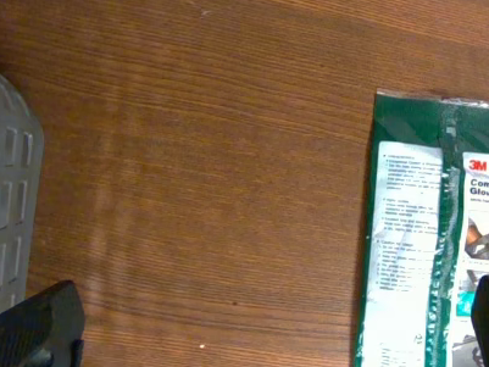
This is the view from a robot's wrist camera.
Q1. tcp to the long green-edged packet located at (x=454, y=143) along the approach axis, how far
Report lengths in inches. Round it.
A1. 9 in.

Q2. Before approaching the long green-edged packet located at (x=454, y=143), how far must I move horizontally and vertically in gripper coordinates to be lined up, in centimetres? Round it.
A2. Right 14 cm, down 6 cm.

